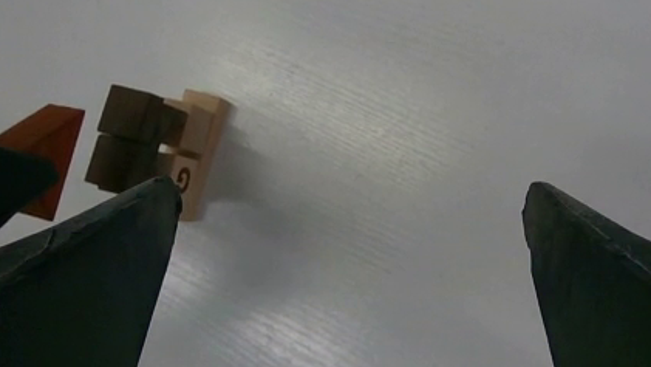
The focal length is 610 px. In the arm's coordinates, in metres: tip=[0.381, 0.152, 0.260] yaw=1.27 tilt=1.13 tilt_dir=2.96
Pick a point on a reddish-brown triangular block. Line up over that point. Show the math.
Reddish-brown triangular block: at (45, 133)
Going straight down, the gripper lands at: (461, 239)
Offset right in the image ≈ -0.189 m
Offset up in the image ≈ 0.045 m
Image right, in the arm's axes = (cos(yaw), sin(yaw)) = (cos(1.27), sin(1.27)) = (0.296, 0.955)
Image up, in the arm's axes = (-sin(yaw), cos(yaw)) = (-0.955, 0.296)
Move = offset right · image right + offset up · image up = -0.189 · (0.296, 0.955) + 0.045 · (-0.955, 0.296) = (-0.099, -0.167) m
Target = tip + move = (0.381, 0.152) + (-0.099, -0.167) = (0.282, -0.015) m
Distance to move = √((-0.099)² + (-0.167)²) = 0.194 m
Already lined up (within 0.02 m)? 0.194 ≥ 0.02, so no
